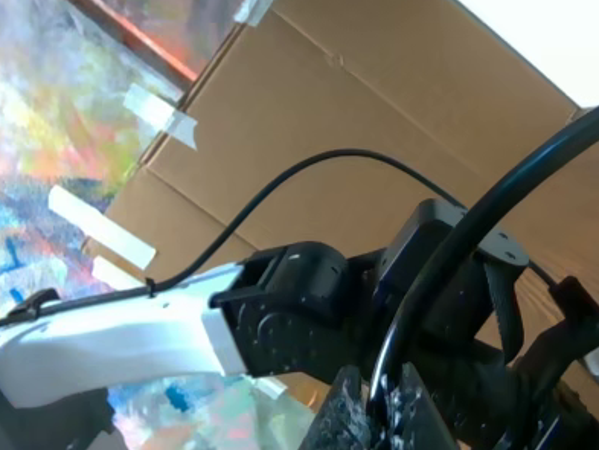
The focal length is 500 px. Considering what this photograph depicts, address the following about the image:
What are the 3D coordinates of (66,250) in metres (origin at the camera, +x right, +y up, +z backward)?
(-0.454, -0.051, -1.042)

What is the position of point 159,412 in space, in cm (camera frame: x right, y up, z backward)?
(-29.2, -39.8, -109.7)

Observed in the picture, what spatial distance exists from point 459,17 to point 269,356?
0.810 metres

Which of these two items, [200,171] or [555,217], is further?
[200,171]

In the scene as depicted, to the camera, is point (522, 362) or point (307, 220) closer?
point (522, 362)

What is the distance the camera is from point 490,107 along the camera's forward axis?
35.30 inches

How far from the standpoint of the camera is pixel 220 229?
3.282 feet

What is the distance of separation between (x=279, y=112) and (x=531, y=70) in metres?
0.481

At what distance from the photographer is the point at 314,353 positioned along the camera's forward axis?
0.923ft

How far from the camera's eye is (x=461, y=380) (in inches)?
11.03

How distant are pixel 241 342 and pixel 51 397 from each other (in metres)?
0.146

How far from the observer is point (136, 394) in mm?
1094

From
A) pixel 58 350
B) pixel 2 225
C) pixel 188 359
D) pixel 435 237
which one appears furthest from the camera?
pixel 2 225

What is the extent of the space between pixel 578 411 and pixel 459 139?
2.345 feet

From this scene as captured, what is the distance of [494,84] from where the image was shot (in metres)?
0.889

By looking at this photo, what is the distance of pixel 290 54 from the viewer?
92.7cm

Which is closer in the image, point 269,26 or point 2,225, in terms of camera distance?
point 269,26

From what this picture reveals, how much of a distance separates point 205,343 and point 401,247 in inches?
5.04

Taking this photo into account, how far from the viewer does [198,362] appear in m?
0.306

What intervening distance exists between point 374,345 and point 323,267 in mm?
59

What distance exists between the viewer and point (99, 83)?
97.9 centimetres

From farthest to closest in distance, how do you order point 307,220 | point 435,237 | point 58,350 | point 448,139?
1. point 307,220
2. point 448,139
3. point 58,350
4. point 435,237

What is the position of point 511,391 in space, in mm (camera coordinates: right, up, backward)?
(127, -100, -282)
